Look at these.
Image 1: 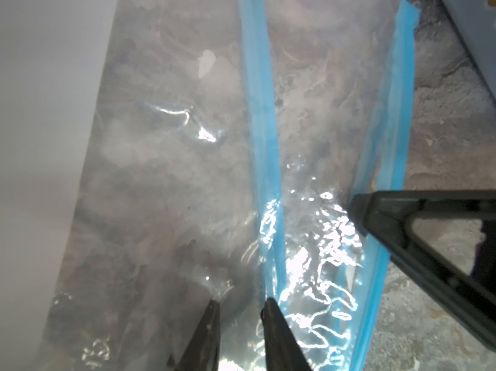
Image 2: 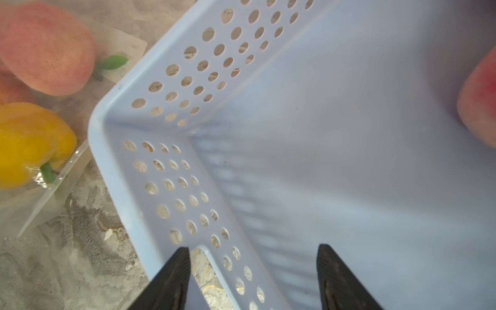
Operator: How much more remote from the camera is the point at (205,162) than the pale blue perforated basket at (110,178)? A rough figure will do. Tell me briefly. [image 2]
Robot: 76 millimetres farther.
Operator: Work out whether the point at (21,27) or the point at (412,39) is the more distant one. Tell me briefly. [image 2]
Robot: Looks like the point at (21,27).
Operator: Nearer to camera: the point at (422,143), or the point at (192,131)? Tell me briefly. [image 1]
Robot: The point at (192,131), it seems.
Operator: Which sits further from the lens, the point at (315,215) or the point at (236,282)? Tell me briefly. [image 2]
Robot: The more distant is the point at (315,215).
